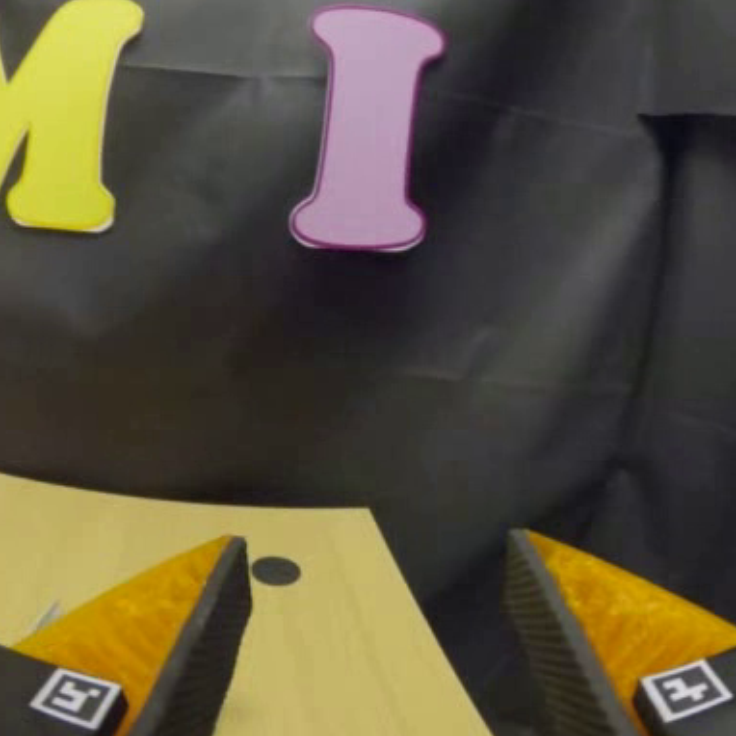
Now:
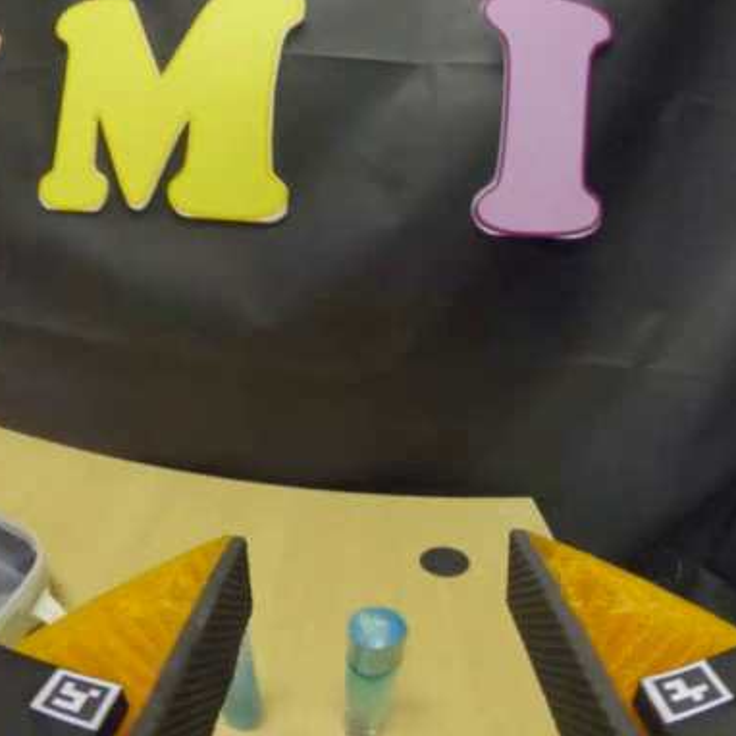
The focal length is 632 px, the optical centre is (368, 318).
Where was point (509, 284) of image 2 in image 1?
[332, 297]
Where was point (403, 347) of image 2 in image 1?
[228, 358]
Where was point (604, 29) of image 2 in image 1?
[435, 44]
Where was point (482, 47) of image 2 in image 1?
[309, 61]
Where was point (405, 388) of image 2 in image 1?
[232, 398]
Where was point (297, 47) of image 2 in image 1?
[131, 59]
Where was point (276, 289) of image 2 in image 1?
[101, 299]
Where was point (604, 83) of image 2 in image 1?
[433, 98]
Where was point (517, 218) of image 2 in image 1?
[335, 231]
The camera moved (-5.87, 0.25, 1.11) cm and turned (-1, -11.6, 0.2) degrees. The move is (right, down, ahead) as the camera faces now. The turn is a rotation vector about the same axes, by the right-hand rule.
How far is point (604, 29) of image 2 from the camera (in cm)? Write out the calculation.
Match in image 1: (435, 44)
Lens distortion: too large to triangulate
Estimated depth ≈ 67.4 cm
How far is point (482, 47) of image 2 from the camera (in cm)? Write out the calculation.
Match in image 1: (309, 61)
Lens distortion: too large to triangulate
Estimated depth ≈ 69.3 cm
